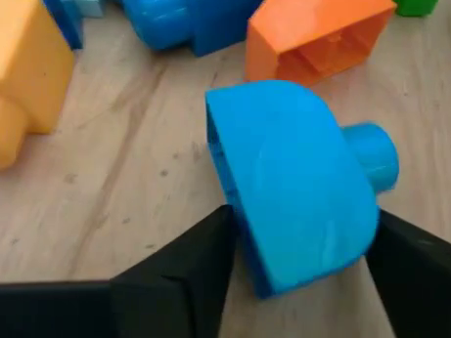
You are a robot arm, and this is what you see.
Query: In end-effector terms, how much left/right and up/down until the tool tip points at the green brick seen at (408, 1)? No need to be exact.
Result: Right 0.06 m, up 0.08 m
Query: Project the fingertip-to-green brick seen at (408, 1) vector onto the approach axis: how long is it? No need to be exact.
Result: 0.09 m
